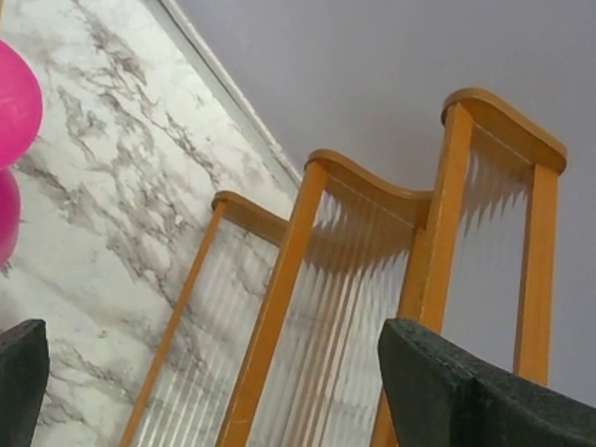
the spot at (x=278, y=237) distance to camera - 64.3 cm
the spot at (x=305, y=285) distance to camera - 65.7 cm
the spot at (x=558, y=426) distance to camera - 7.8 cm
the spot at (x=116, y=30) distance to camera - 66.2 cm
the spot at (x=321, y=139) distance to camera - 68.6 cm
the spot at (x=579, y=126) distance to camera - 49.8 cm
